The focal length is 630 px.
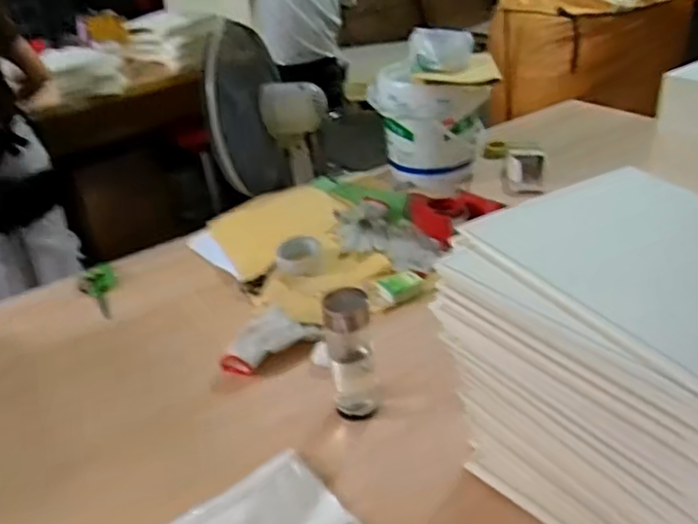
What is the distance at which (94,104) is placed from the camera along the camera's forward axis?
2.417m

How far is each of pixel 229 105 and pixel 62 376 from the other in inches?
30.44

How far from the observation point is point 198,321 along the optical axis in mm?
1172

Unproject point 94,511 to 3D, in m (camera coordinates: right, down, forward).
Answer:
(-0.439, 0.430, 1.087)

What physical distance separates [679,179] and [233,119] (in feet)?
3.378

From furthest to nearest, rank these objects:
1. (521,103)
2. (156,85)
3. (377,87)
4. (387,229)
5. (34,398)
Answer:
(156,85)
(521,103)
(377,87)
(387,229)
(34,398)

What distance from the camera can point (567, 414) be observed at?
0.622 meters

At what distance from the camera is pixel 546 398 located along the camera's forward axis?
25.19 inches

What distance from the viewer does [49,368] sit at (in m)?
1.129

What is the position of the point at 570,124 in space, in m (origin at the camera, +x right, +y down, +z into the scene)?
(0.566, -0.350, 1.614)

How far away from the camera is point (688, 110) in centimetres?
123.3

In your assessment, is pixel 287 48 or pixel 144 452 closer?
pixel 144 452

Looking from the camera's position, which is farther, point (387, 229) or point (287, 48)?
point (287, 48)

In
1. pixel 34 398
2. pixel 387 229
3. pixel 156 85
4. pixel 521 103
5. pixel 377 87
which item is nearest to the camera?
pixel 34 398

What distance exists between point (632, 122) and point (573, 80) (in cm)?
85.7

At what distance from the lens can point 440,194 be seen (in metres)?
1.446

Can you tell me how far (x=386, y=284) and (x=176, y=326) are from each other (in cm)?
40.2

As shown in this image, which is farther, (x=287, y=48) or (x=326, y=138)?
(x=326, y=138)

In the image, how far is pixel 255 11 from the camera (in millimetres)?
2630

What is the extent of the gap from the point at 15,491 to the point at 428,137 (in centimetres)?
104.7

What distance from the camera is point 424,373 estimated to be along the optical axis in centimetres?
107.3

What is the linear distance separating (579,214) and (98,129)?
87.25 inches

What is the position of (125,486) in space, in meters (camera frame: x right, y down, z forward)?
(-0.394, 0.395, 1.111)
